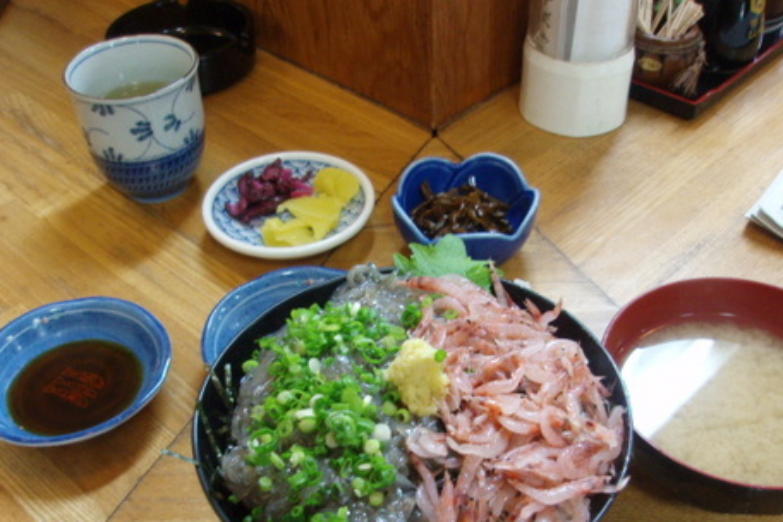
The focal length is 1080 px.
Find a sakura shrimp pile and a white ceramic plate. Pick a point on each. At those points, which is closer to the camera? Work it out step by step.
Sakura shrimp pile: at (510, 431), depth: about 39.8 cm
White ceramic plate: at (253, 229), depth: about 58.1 cm
Depths: 39.8 < 58.1
Answer: sakura shrimp pile
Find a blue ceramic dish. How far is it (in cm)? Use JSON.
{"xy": [50, 337], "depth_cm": 51.0}
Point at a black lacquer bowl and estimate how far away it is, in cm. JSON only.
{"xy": [275, 321], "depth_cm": 44.9}
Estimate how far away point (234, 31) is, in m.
0.71
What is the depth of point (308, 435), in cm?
39.0
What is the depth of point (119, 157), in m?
0.57
